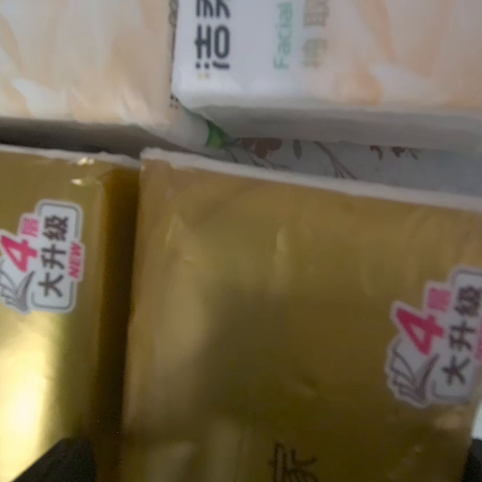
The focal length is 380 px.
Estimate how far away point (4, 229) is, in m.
0.091
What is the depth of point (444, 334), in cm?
7.0
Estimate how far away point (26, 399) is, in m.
0.093
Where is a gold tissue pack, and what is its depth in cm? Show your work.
Location: (246, 453)
Edge pixels: (126, 372), (477, 400)
Size in the image = √((477 - 126)² + (400 - 372)²) = 352 px
True size ≈ 7.4 cm
Distance = focal length · true size / size in the image = 380 · 7.4 / 352 = 8.0 cm
